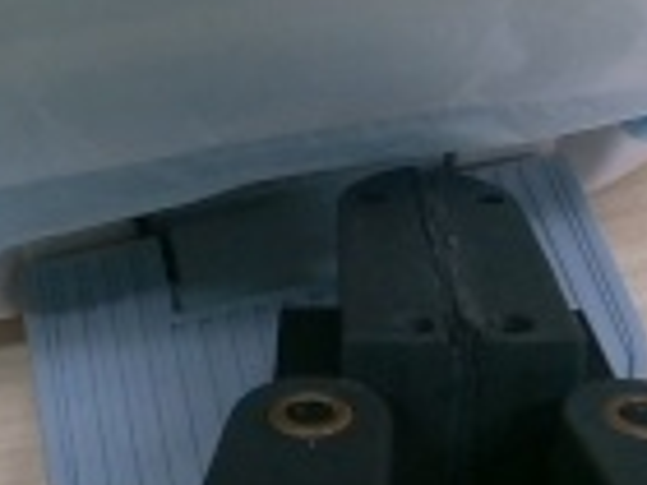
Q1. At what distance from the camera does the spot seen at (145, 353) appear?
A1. around 102mm

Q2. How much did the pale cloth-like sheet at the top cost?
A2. The photo doesn't show what the sheet cost, so I can't tell.

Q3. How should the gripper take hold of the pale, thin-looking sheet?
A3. Pinch it gently by its loose edge and lift slowly so it doesn't tear or snag.

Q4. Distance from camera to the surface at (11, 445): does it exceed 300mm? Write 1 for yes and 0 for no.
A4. 0

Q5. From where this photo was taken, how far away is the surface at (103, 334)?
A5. around 104mm

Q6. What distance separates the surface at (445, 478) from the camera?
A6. around 79mm

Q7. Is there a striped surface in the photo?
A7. Yes, there is a blue surface with thin dark stripes.

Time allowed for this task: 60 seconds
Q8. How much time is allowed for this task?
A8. The time allowed is 60 seconds.

